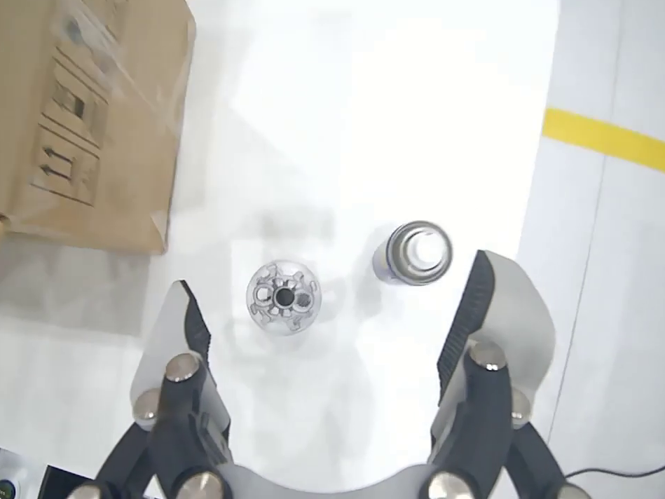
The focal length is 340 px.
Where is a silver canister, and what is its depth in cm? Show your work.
Pixel: (413, 251)
Edges: (412, 221), (412, 286)
Size in pixels = 286 - 221 = 65 px
True size ≈ 4.4 cm
Distance from the camera = focal length · true size / size in pixels = 340 · 4.4 / 65 = 23.0 cm
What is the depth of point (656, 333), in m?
0.938
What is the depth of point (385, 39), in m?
0.336
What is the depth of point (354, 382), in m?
0.324
